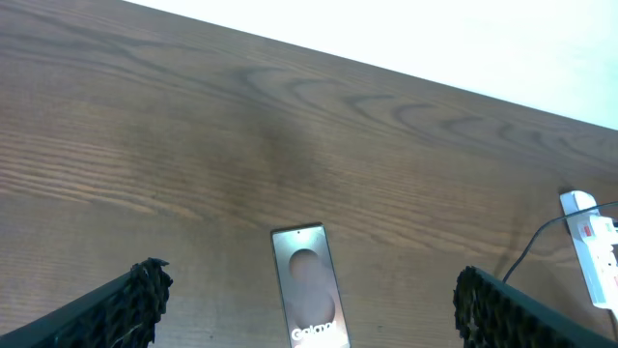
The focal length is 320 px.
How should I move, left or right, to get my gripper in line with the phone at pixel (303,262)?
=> It's left for the phone at pixel (303,262).
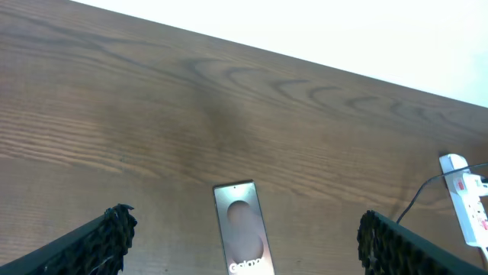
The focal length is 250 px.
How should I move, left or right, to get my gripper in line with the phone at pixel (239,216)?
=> It's left for the phone at pixel (239,216).
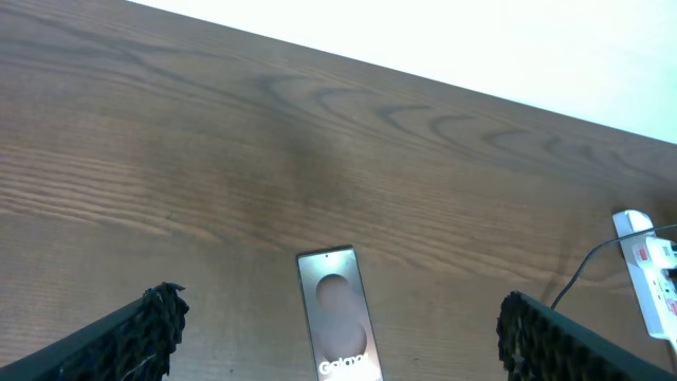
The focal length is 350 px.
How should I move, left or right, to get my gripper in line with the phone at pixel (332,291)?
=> It's left for the phone at pixel (332,291).
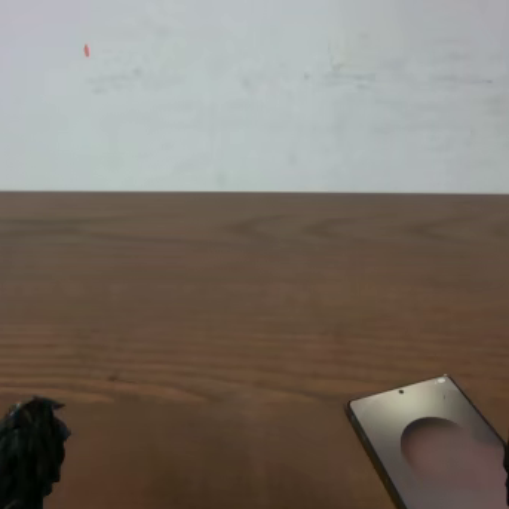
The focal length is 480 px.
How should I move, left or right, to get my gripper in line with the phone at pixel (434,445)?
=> It's right for the phone at pixel (434,445).
